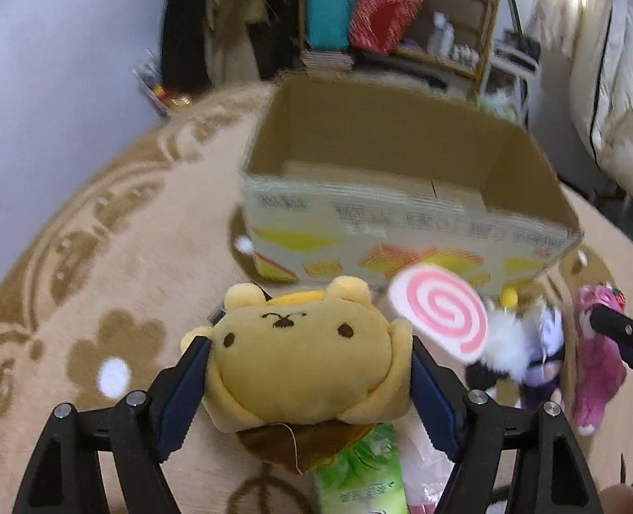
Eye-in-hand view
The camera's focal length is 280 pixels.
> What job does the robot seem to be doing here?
It seems to be picking up soft toys, probably to put them in the open box.
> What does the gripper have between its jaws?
It has a yellow plush toy with round ears and a small face.
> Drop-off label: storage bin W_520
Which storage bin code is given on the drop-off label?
W_520
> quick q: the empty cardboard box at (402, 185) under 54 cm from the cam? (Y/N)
Y
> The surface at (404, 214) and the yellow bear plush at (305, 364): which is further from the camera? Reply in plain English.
The surface at (404, 214) is the farther one.
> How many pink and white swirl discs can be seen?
There is one pink and white swirl disc.
